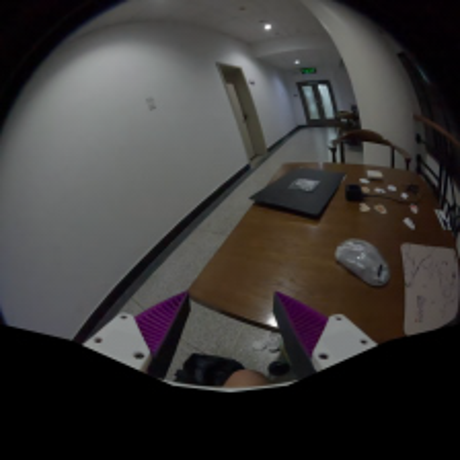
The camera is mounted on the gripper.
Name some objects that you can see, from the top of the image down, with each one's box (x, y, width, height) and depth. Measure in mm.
- glass double door: [298, 80, 39, 47]; 4645 mm
- wooden chair: [329, 129, 84, 41]; 932 mm
- black laptop: [251, 168, 94, 50]; 505 mm
- clear plastic bag: [290, 179, 30, 12]; 556 mm
- black power adapter: [345, 185, 18, 16]; 406 mm
- clear plastic bag: [335, 240, 55, 45]; 250 mm
- small white object: [84, 312, 68, 60]; 67 mm
- small white object: [312, 314, 64, 58]; 68 mm
- small white object: [267, 333, 14, 20]; 889 mm
- small white object: [253, 341, 14, 10]; 912 mm
- black bag: [175, 353, 69, 33]; 671 mm

